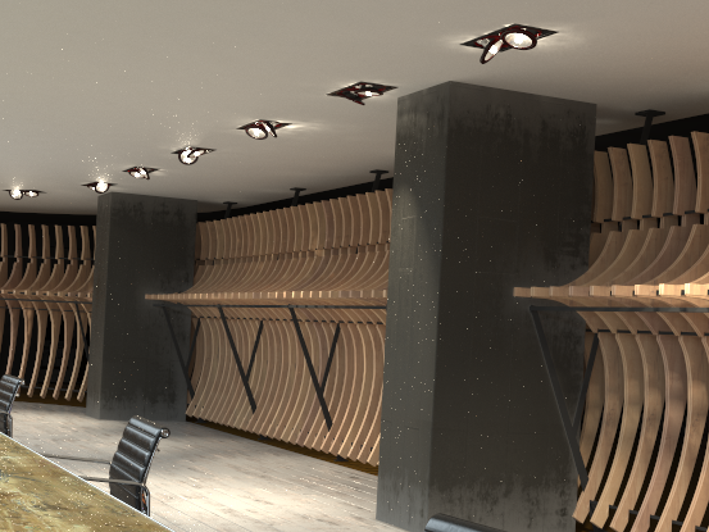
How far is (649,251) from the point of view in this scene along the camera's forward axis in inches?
285

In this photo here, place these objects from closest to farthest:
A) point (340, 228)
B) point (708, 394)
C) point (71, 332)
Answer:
point (708, 394)
point (340, 228)
point (71, 332)

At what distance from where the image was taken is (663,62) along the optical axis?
21.0 ft

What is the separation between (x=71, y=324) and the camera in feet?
51.8

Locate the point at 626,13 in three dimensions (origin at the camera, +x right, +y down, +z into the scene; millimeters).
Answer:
(1265, -1179, 5508)

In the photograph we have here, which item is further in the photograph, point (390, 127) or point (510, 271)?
point (390, 127)

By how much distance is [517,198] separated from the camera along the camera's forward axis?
7.25 metres

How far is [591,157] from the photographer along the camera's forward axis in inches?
296

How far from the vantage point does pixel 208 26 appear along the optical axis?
19.6 ft

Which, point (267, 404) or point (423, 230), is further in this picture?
point (267, 404)

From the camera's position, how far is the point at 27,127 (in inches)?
367

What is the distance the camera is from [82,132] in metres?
9.48

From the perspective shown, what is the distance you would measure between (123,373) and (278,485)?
5431 mm

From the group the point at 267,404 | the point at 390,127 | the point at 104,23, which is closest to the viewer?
the point at 104,23

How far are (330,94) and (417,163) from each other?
2.53 feet

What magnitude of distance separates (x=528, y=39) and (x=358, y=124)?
9.32 ft

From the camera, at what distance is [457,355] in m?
7.01

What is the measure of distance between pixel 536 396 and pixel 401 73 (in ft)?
7.19

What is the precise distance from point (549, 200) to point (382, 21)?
82.5 inches

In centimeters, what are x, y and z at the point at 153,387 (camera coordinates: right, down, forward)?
(-248, 150, 1385)

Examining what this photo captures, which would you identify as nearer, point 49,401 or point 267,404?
point 267,404

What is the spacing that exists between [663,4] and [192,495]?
4.59m

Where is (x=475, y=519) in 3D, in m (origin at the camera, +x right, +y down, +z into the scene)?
(0.74, 1.57, 7.04)
